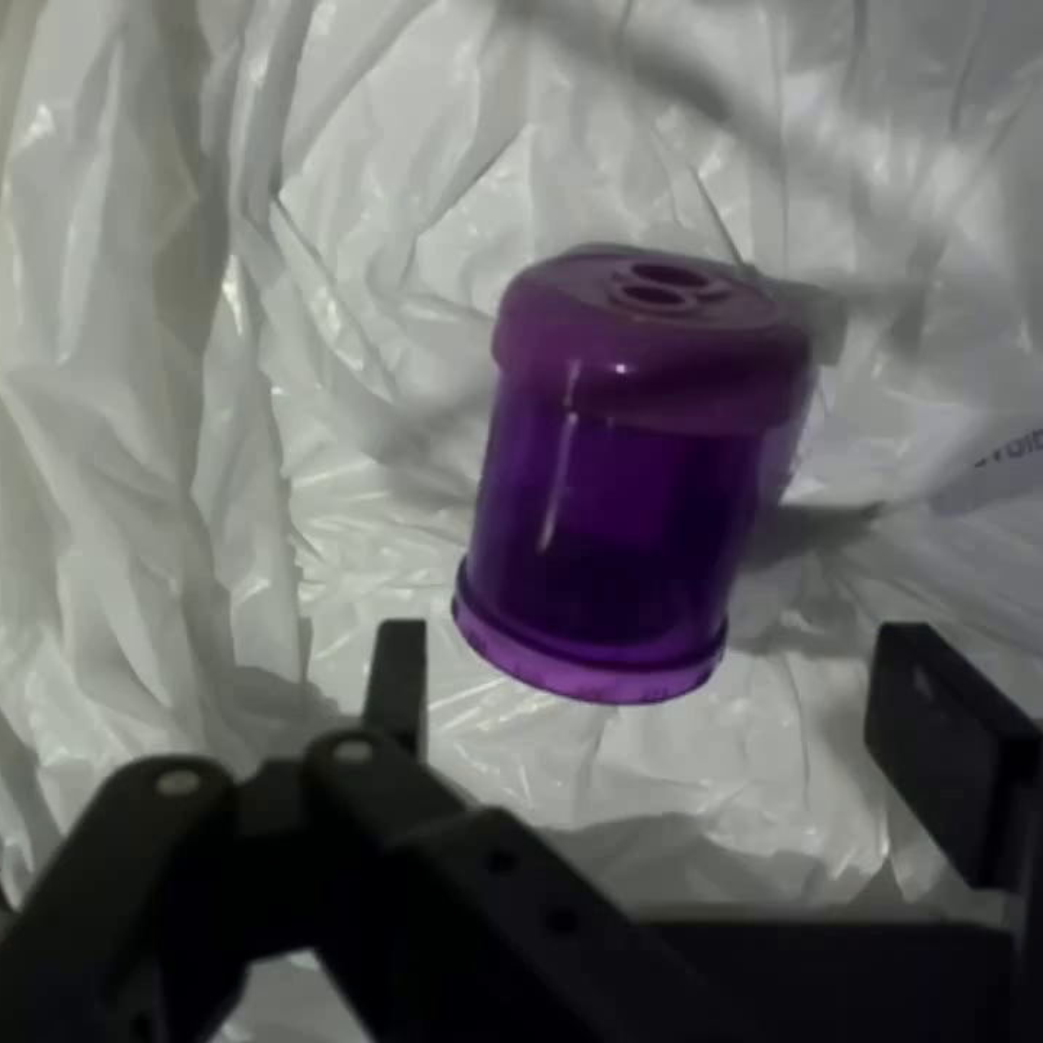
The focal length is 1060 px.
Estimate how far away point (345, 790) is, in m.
0.11
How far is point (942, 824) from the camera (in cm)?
14.0
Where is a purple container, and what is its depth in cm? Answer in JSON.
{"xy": [649, 349], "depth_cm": 13.7}
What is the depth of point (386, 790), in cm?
11.2
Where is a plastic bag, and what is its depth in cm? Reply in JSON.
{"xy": [186, 212], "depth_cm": 16.5}
